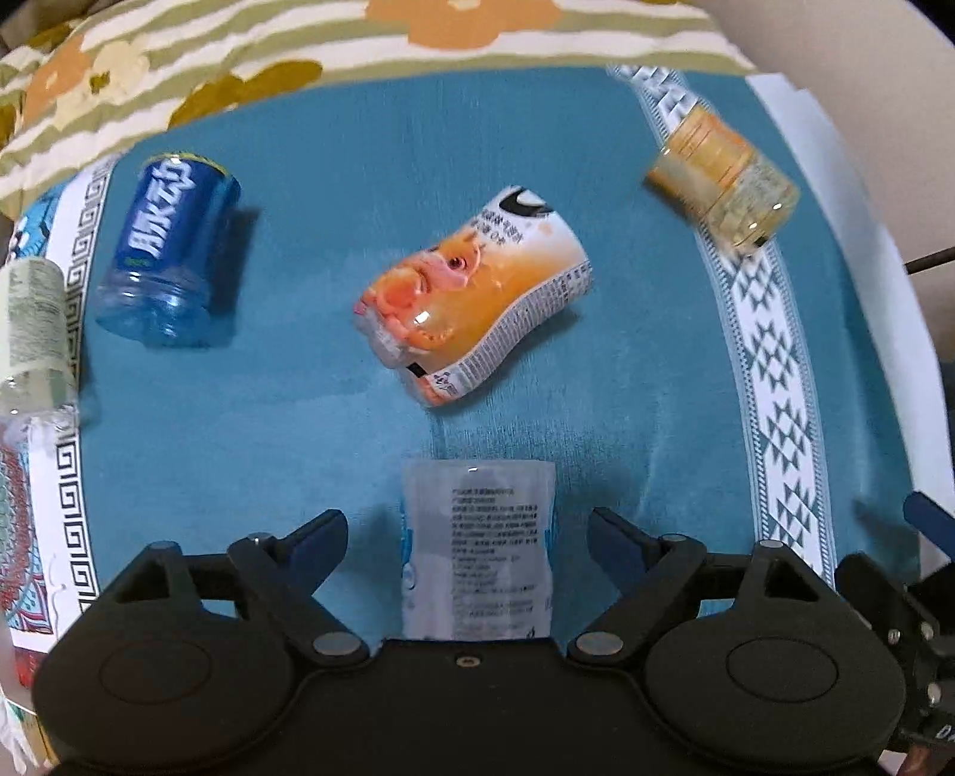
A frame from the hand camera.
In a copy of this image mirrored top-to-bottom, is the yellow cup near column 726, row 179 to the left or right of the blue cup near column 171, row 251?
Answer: right
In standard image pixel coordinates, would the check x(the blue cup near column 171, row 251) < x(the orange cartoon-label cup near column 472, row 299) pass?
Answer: yes
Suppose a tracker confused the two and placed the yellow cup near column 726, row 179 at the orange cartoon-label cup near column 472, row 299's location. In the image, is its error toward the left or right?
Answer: left
